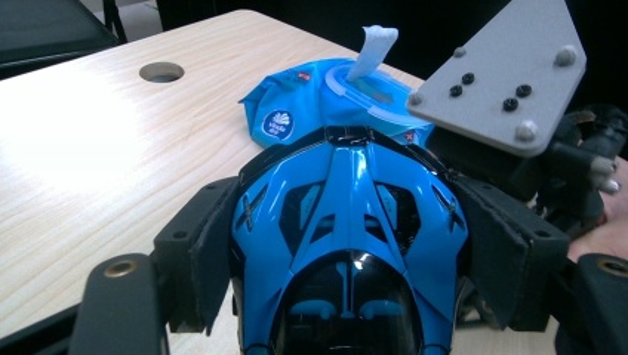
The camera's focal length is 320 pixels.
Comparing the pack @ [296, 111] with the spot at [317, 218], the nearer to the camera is the spot at [317, 218].
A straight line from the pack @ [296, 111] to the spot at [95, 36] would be 872mm long.
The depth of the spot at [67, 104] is 315mm.
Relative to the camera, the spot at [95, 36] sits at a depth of 857mm.
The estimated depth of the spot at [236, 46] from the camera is 456mm.
